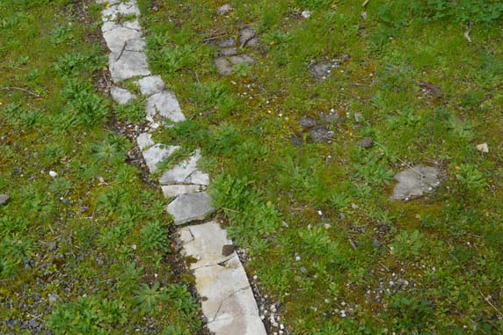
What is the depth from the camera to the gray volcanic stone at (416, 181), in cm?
374.4
